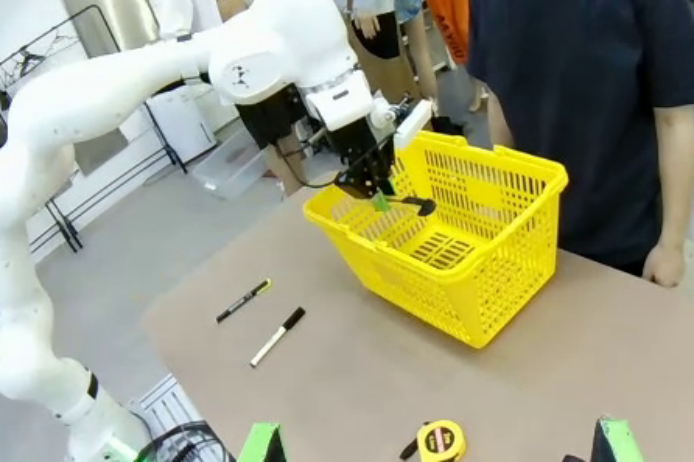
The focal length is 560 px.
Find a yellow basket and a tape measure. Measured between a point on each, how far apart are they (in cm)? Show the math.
Yellow basket: pixel (464, 268), depth ≈ 66.6 cm
Tape measure: pixel (439, 442), depth ≈ 68.5 cm
Gap across the image ≈ 22.2 cm
Depth gap = 68.5 - 66.6 = 1.9 cm
Straight-line distance = sqrt(gap across the image^2 + depth gap^2) = sqrt(22.2^2 + 1.9^2) = 22.3 cm
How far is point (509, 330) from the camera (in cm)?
81.9
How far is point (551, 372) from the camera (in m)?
0.74
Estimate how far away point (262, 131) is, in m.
2.48
